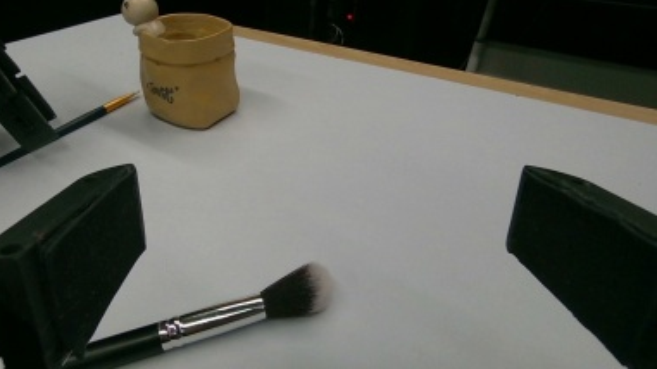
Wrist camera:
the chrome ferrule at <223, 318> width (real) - 1.2 centimeters
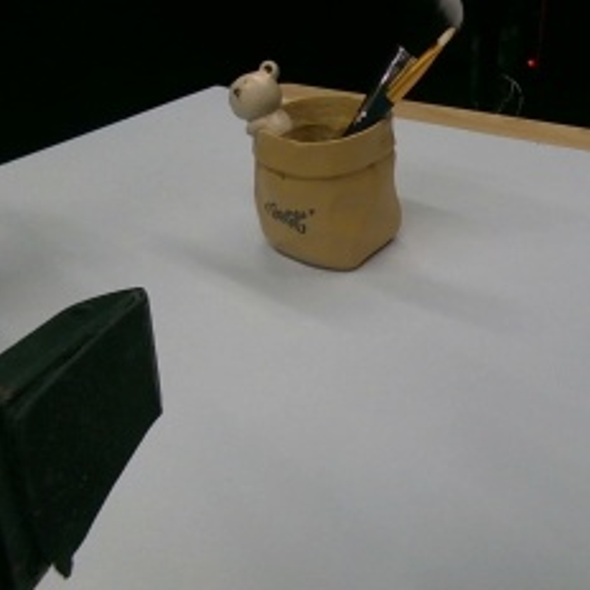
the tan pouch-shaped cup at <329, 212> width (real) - 7.6 centimeters
